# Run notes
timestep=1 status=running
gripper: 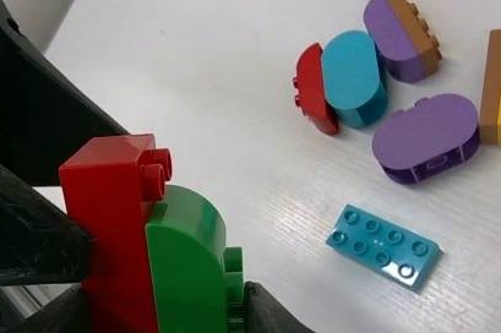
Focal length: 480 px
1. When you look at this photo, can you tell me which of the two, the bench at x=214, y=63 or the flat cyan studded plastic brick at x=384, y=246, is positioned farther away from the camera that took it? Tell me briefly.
It would be the bench.
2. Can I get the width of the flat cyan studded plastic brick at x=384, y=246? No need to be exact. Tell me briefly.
Around 3 centimetres, I'd say.
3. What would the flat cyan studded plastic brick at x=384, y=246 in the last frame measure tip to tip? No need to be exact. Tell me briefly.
It measures roughly 7 centimetres.
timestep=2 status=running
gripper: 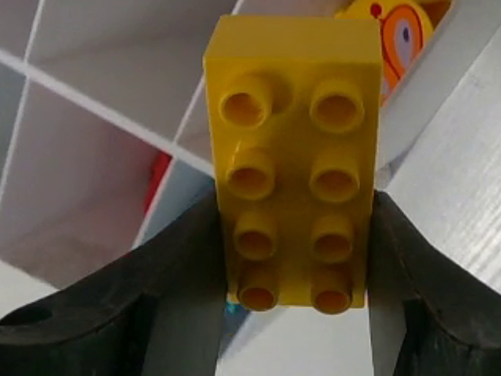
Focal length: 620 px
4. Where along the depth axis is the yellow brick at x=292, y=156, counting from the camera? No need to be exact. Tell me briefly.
That's 12 centimetres.
